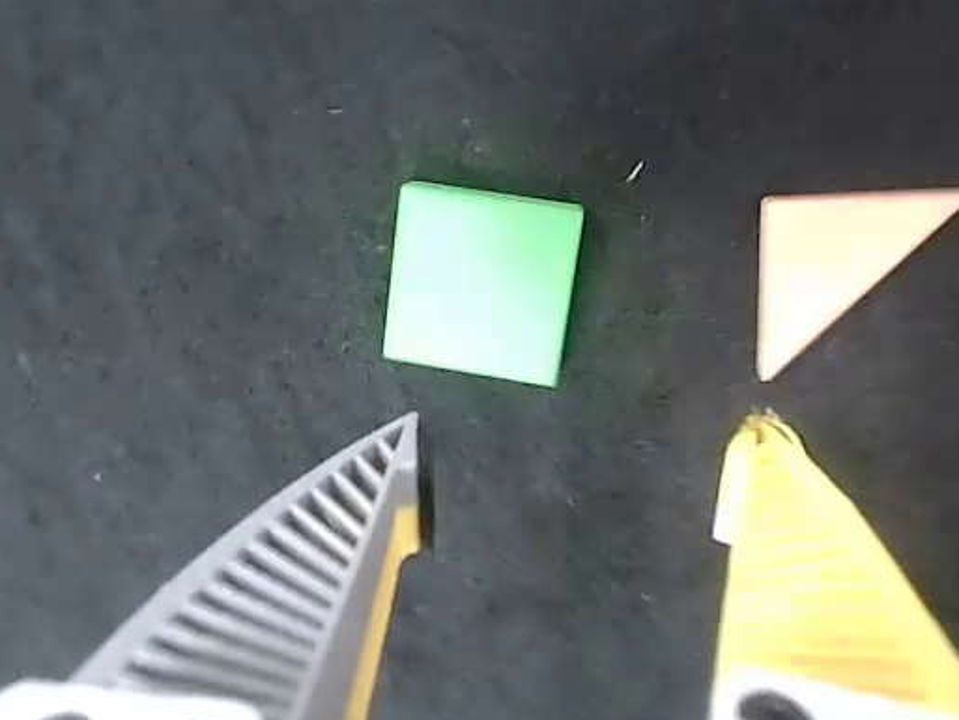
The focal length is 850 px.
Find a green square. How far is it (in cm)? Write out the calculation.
Pixel: (483, 285)
Endpoints: (390, 269), (572, 297)
Size in the image = sqrt((572 - 390)^2 + (297 - 269)^2) = 184 px
True size ≈ 3.6 cm
Distance = focal length * true size / size in the image = 850 * 3.6 / 184 = 16.6 cm
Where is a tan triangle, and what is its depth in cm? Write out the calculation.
Pixel: (836, 264)
Endpoints: (786, 194), (871, 289)
Size in the image = sqrt((871 - 786)^2 + (289 - 194)^2) = 127 px
True size ≈ 2.4 cm
Distance = focal length * true size / size in the image = 850 * 2.4 / 127 = 16.1 cm
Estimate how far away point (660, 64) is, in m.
0.160
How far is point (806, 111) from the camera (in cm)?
15.6
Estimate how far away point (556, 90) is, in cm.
16.4
